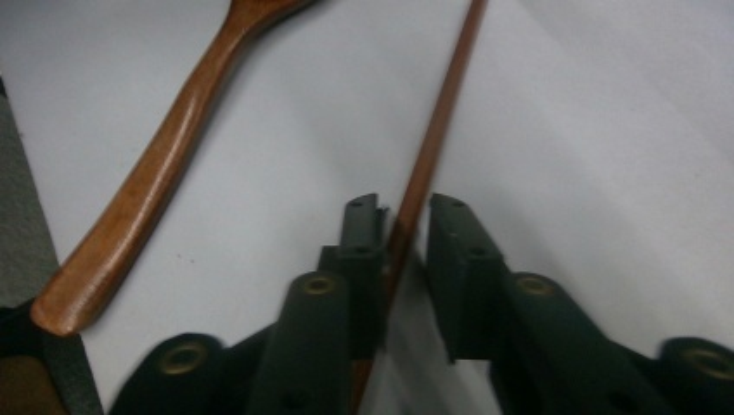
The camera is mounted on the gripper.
<question>What's the depth of the wooden spoon at x=165, y=163 in this frame?
a. 0.08 meters
b. 0.18 meters
c. 0.12 meters
d. 0.05 meters</question>
<answer>c.</answer>
<question>What's the camera's distance to the thin brown chopstick at x=433, y=137?
a. 0.08 meters
b. 0.19 meters
c. 0.12 meters
d. 0.31 meters</question>
<answer>c.</answer>
<question>depth of point x=423, y=63
a. 0.23 meters
b. 0.39 meters
c. 0.08 meters
d. 0.13 meters</question>
<answer>d.</answer>
